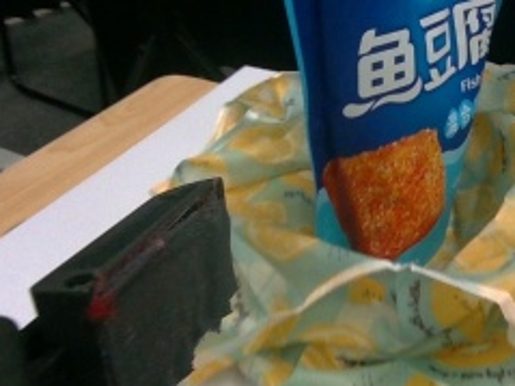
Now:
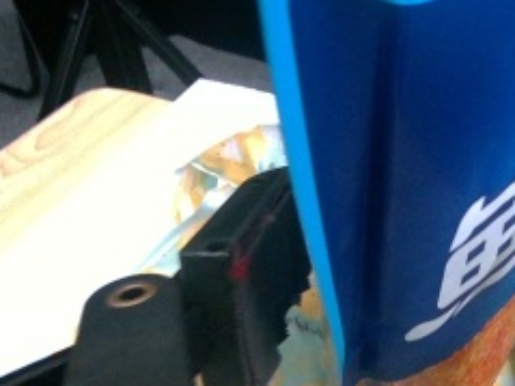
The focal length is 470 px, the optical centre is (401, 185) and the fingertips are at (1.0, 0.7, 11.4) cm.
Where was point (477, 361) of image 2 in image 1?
[401, 171]
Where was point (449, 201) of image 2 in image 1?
[353, 17]
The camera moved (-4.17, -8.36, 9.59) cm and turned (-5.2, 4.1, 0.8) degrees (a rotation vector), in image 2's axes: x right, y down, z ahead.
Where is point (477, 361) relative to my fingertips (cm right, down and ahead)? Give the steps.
Same point in image 1: (401, 171)
Lens distortion: small
With the camera's turn undone = (401, 171) rotated by (5.2, -4.1, -0.8) degrees = (367, 128)
Parallax in y = 128 - 361 = -233 px
Pixels from centre = 128 - 185 = -57 px
Depth = (focal length × move down - pixels from centre × move ahead) / parallax = (470 × (-8.36) - (-57) × 9.59) / (-233) = (-3929.2 - (-546.63)) / (-233) = -3382.57 / (-233) = 14.5 cm
Right of the camera = (x - centre x) × depth / focal length = (477 - 401) × 14.5 / 470 = 2.3 cm
Down from the camera = (y - centre y) × depth / focal length = (361 - 185) × 14.5 / 470 = 5.4 cm
From the fingertips = (right, down, depth) - fingertips = (2.3, 5.4, 14.5) - (1.0, 0.7, 11.4) = (1.3, 4.7, 3.1) cm
Is that point where the fingertips would close? no
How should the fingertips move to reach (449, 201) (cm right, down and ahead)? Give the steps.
Same point in image 1: (353, 17)
Lens distortion: small
With the camera's turn undone = (353, 17) rotated by (5.2, -4.1, -0.8) degrees = (313, -34)
Parallax in y = -34 - 201 = -235 px
Pixels from centre = -34 - 185 = -219 px
Depth = (focal length × move down - pixels from centre × move ahead) / parallax = (470 × (-8.36) - (-219) × 9.59) / (-235) = (-3929.2 - (-2100.21)) / (-235) = -1828.99 / (-235) = 7.8 cm
Right of the camera = (x - centre x) × depth / focal length = (449 - 401) × 7.8 / 470 = 0.8 cm
Down from the camera = (y - centre y) × depth / focal length = (201 - 185) × 7.8 / 470 = 0.3 cm
From the fingertips = (right, down, depth) - fingertips = (0.8, 0.3, 7.8) - (1.0, 0.7, 11.4) = (-0.2, -0.4, -3.6) cm
Is that point where the fingertips would close? maybe
